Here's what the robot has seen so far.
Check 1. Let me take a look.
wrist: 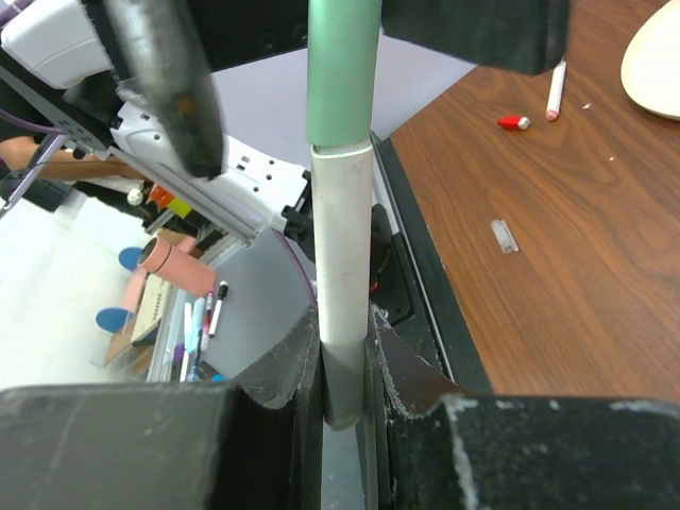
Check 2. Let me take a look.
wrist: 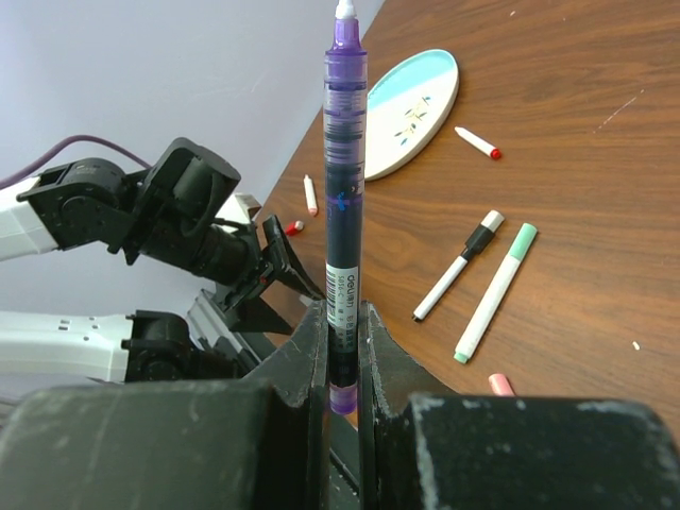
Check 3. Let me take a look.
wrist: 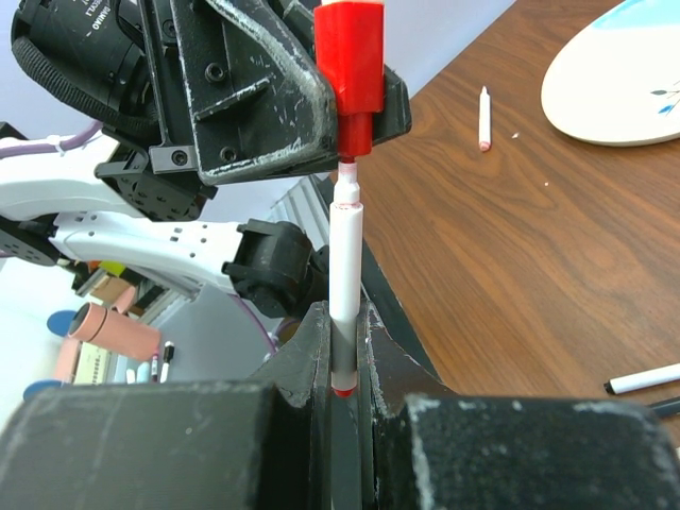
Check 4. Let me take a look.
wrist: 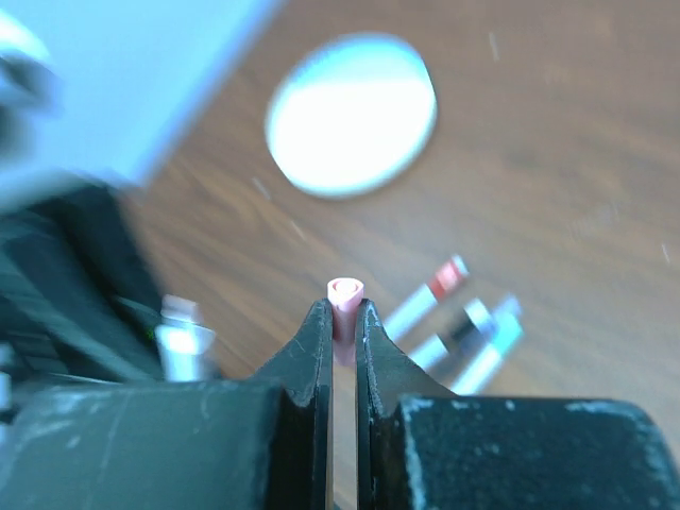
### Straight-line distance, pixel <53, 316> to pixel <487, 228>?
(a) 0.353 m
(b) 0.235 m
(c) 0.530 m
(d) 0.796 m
(a) 0.353 m

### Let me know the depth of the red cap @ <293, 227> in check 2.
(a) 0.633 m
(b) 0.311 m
(a) 0.633 m

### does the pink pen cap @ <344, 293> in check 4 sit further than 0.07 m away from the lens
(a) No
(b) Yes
(b) Yes

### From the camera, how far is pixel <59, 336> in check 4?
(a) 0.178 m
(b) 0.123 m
(a) 0.178 m

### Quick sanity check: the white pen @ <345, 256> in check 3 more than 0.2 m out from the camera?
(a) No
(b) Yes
(a) No

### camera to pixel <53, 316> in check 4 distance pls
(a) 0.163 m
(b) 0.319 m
(a) 0.163 m

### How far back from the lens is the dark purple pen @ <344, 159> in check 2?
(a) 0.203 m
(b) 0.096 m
(b) 0.096 m

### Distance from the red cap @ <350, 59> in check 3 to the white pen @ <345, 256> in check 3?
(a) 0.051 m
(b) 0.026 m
(a) 0.051 m

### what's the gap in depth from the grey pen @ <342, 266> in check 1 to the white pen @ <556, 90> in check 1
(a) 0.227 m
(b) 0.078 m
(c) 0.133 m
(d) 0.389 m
(d) 0.389 m

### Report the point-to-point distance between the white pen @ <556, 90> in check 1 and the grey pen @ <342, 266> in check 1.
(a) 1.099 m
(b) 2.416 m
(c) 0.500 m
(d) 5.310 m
(c) 0.500 m

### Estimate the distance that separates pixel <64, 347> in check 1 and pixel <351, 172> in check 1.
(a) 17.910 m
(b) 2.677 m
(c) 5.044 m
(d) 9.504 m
(b) 2.677 m

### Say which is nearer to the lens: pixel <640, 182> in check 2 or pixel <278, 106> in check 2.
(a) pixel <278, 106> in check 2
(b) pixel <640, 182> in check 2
(b) pixel <640, 182> in check 2

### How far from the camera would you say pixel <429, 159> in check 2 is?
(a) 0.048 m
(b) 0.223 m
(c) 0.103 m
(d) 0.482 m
(d) 0.482 m

